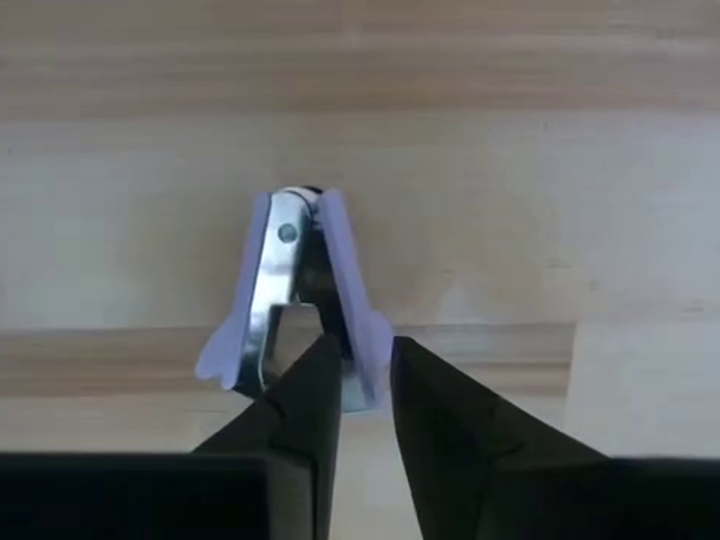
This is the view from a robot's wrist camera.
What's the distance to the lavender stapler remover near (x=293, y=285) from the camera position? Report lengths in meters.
About 0.114m from the camera.

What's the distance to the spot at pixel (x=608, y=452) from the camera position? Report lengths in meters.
About 0.146m from the camera.

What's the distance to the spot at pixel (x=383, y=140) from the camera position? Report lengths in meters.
About 0.117m from the camera.

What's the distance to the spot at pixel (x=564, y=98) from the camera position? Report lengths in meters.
About 0.118m from the camera.

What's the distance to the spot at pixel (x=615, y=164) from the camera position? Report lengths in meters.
About 0.123m from the camera.

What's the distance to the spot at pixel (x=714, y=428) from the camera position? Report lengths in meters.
About 0.147m from the camera.

